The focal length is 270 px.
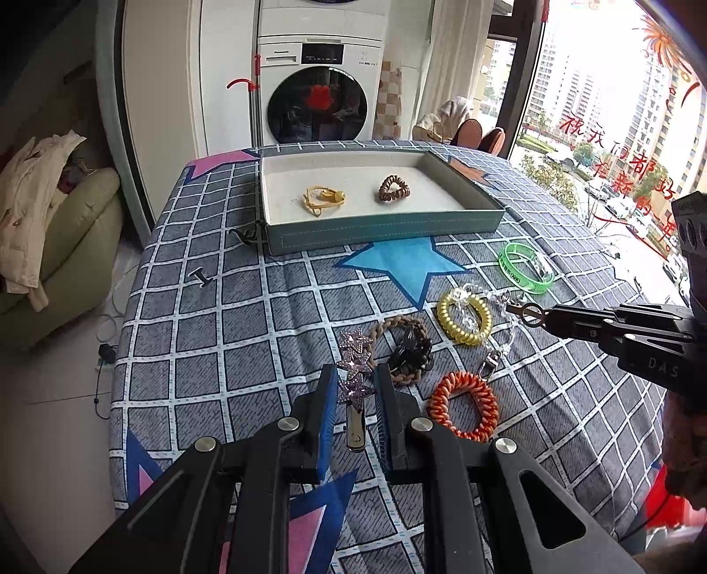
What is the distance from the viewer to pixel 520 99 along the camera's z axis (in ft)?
2.662

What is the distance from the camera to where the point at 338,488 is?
131 mm

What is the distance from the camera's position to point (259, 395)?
16.5cm

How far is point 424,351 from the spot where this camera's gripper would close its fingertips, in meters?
0.066

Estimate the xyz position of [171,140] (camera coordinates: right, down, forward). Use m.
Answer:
(-0.682, -0.594, 0.698)

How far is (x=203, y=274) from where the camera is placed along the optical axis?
0.765 ft

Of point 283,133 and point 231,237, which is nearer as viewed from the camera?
point 231,237

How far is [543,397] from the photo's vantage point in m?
0.175

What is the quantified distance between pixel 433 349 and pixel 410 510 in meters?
0.119

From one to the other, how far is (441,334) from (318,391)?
13.8 centimetres

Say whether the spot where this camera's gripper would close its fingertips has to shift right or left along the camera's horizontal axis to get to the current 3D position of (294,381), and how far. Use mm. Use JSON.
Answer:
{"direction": "left", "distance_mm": 41}

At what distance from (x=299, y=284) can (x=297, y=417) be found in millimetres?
156

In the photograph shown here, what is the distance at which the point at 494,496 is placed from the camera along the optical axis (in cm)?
5.4

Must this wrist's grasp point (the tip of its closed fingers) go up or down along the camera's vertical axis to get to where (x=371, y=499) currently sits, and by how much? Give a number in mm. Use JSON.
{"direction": "down", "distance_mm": 80}

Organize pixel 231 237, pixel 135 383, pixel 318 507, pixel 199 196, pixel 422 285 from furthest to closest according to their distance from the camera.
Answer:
1. pixel 199 196
2. pixel 231 237
3. pixel 422 285
4. pixel 135 383
5. pixel 318 507

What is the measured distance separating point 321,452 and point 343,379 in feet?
0.185

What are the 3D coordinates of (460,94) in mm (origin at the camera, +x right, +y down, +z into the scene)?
(492, -986, 949)

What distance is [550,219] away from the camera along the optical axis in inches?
15.65

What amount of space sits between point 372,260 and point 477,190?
21.6 cm

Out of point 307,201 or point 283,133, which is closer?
point 307,201

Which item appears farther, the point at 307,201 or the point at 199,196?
the point at 199,196

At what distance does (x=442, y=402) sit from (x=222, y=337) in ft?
0.545

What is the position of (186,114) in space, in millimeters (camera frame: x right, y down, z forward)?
(-605, -668, 653)

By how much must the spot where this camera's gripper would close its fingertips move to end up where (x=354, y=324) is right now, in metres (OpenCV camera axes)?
(-0.002, -0.017, 0.079)

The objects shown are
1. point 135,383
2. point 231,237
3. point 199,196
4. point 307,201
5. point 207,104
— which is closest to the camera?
point 135,383

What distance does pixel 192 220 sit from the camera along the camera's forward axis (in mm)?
291

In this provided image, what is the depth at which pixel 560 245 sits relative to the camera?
34.1 centimetres
